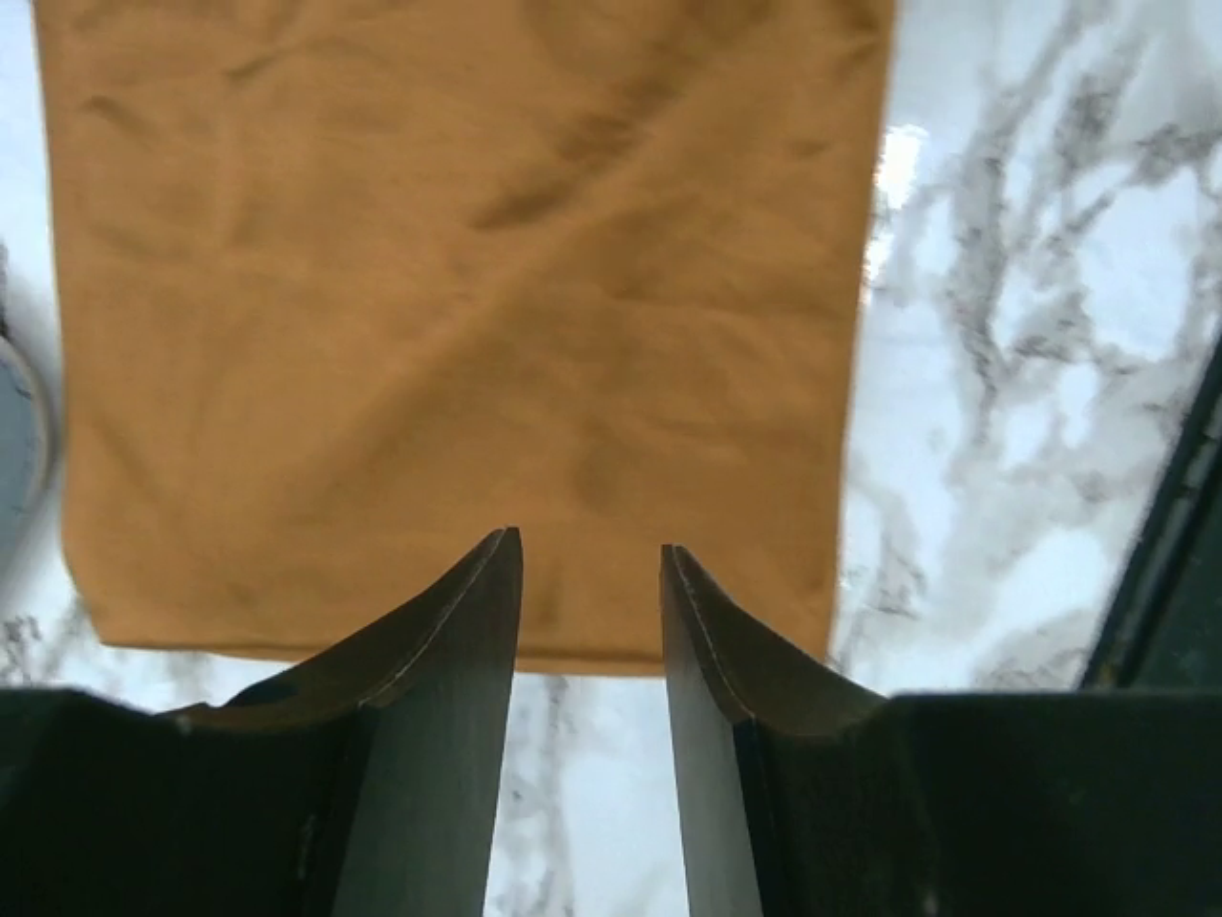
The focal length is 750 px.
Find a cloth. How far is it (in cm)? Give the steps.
Location: (426, 276)
Opposite edges: (63, 336), (852, 336)
Apparent span = 852 - 63 = 789 px
True span ≈ 24.9 cm
Depth = focal length · true span / apparent span = 750 · 24.9 / 789 = 23.7 cm
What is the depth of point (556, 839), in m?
0.265
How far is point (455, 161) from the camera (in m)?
0.226
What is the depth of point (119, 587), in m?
0.250
